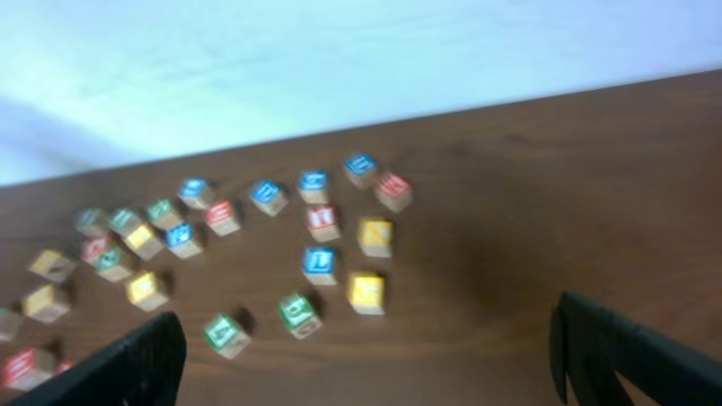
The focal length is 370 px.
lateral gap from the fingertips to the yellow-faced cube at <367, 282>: 0.009 m to the right
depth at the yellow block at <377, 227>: 0.429 m
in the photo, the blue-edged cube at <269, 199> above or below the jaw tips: above
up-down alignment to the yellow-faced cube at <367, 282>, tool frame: 0.169 m down
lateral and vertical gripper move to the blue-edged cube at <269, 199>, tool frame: 0.120 m to the left, then 0.128 m down
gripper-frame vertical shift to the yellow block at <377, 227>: 0.134 m down
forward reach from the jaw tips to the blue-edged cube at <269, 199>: 0.371 m
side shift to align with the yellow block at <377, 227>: 0.021 m to the right
